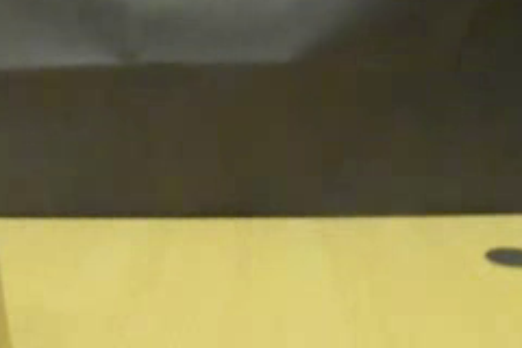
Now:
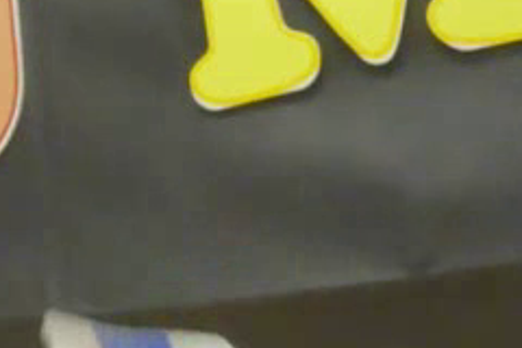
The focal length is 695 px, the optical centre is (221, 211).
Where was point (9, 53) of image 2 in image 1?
out of view
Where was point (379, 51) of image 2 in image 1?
out of view
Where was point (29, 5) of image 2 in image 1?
out of view
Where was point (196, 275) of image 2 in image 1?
out of view
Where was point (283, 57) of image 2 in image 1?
out of view
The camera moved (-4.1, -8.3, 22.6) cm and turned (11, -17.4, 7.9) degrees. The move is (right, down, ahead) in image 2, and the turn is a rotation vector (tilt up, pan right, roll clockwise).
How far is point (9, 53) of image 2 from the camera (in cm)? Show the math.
Same point in image 1: out of view, so can't triangulate
Depth ≈ 61.9 cm
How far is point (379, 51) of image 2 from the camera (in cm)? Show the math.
Same point in image 1: out of view, so can't triangulate
Depth ≈ 48.9 cm
